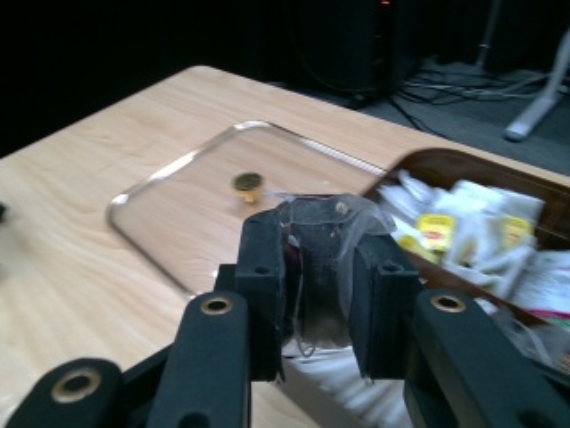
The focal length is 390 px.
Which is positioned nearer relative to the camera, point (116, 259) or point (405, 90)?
point (116, 259)

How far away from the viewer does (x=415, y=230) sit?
1.024 feet

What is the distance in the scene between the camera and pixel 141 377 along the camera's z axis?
0.063m

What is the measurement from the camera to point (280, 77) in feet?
5.616

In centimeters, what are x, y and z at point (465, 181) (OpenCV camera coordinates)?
(16.4, -3.0, 35.5)

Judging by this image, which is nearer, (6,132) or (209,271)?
(209,271)

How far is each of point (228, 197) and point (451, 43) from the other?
1.941m

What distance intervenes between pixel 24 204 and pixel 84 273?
16.4cm

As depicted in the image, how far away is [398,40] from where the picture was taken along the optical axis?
5.269ft

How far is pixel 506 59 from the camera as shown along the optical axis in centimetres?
188.2

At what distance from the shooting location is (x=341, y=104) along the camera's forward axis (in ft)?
5.631

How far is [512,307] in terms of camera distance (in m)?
0.250

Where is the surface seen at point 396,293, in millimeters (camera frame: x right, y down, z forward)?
(22, 15, 76)

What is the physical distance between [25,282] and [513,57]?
2182 mm

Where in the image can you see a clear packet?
[323, 268]

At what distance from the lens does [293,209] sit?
104mm

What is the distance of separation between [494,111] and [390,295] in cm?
186.3

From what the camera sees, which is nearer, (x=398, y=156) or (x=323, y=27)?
(x=398, y=156)
